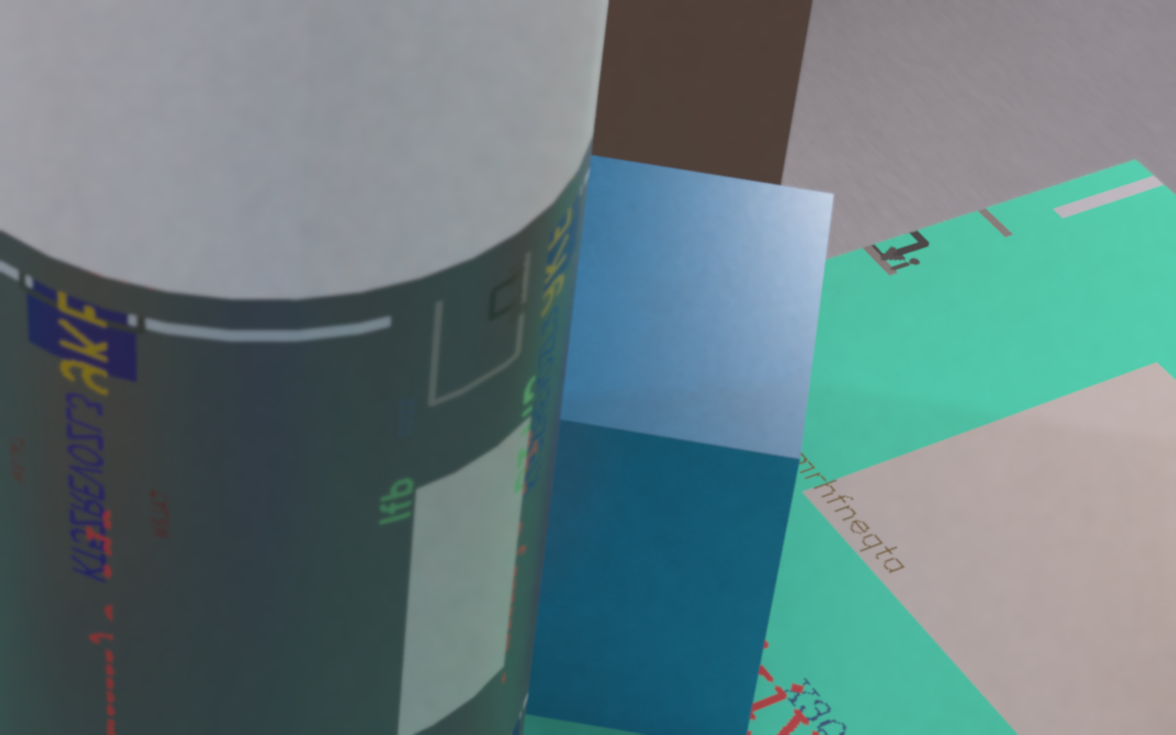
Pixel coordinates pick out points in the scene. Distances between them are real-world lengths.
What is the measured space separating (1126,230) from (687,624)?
16.8 centimetres

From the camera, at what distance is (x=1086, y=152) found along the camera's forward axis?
6.912 ft

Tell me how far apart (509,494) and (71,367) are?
2.24 inches

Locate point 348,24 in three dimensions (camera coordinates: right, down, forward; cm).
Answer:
(-2.3, -3.2, 27.6)

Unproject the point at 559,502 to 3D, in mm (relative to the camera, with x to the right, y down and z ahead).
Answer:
(-4, 20, 427)

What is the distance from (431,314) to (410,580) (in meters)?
0.040

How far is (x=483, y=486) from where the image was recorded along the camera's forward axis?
1.087ft

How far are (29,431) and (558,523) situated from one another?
12.7 centimetres

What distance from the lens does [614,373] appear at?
425mm

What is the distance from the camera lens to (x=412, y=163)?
0.291 meters

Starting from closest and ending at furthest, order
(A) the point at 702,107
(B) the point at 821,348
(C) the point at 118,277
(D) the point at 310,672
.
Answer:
(C) the point at 118,277
(D) the point at 310,672
(B) the point at 821,348
(A) the point at 702,107

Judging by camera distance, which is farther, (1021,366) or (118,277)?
(1021,366)

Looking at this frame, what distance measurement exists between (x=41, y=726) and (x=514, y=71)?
4.29 inches

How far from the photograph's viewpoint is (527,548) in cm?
35.2

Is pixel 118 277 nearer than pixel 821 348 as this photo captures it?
Yes

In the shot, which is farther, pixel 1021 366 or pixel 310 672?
pixel 1021 366

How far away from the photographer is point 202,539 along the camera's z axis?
319mm

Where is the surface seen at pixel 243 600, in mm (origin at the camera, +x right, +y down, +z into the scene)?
(-38, 26, 325)

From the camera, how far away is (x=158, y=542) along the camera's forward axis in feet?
1.050

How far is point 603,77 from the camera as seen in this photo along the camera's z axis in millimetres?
670

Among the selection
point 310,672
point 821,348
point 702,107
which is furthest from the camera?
point 702,107

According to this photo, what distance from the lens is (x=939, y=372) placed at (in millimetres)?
529
